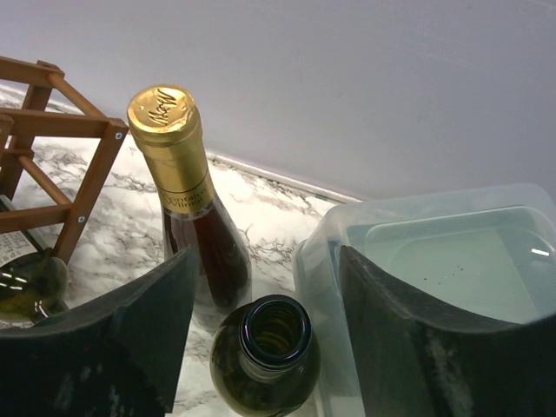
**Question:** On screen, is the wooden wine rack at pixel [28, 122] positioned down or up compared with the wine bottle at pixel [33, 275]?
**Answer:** up

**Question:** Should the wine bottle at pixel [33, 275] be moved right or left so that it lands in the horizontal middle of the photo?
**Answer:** right

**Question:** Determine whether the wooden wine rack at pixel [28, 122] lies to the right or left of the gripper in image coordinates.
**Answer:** left

